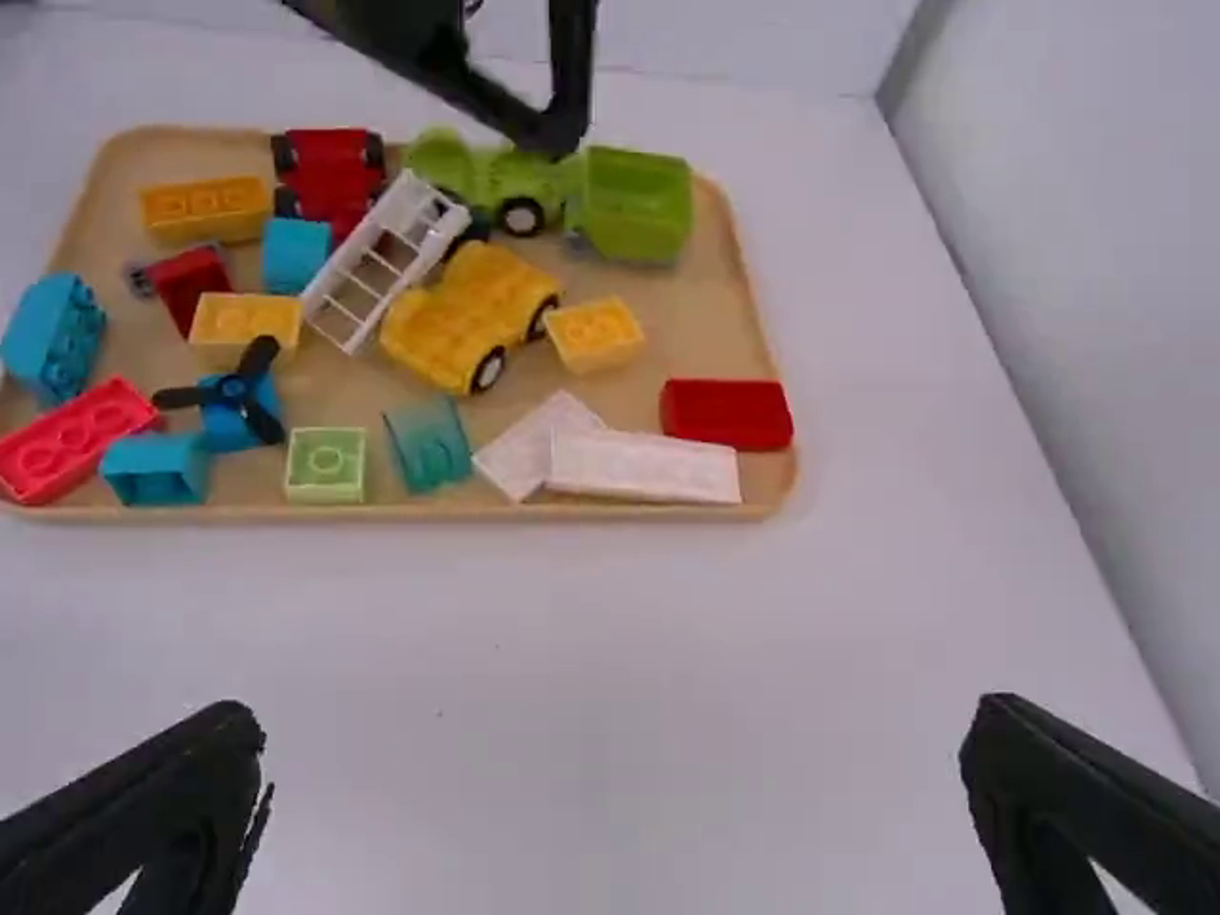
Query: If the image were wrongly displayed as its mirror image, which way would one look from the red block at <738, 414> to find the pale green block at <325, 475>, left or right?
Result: right
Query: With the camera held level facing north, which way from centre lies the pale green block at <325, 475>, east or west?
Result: west
